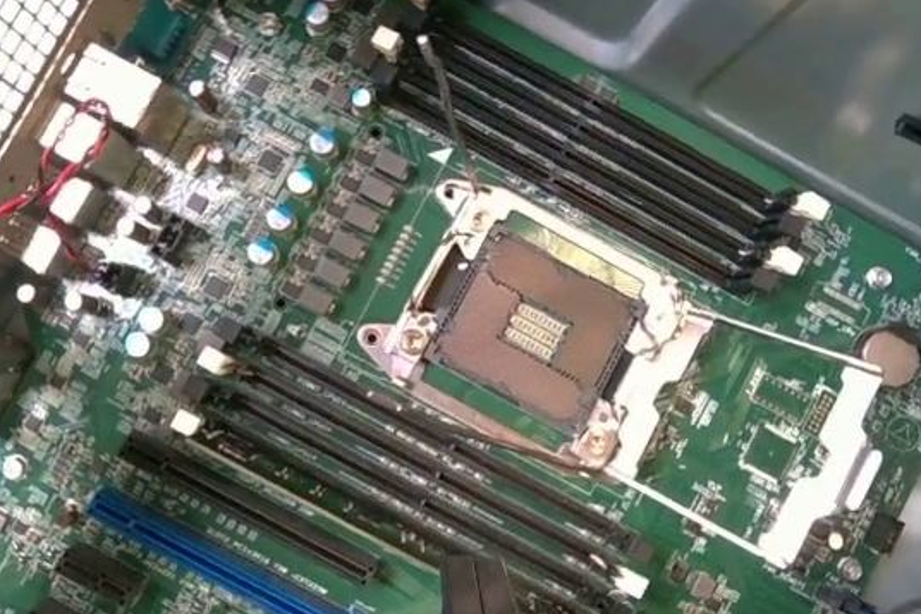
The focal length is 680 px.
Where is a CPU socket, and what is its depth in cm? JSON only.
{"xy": [536, 322], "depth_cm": 23.2}
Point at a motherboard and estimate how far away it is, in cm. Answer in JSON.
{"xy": [768, 437], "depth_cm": 23.3}
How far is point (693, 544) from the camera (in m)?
0.230
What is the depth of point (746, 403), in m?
0.233
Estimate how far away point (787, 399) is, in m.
0.234
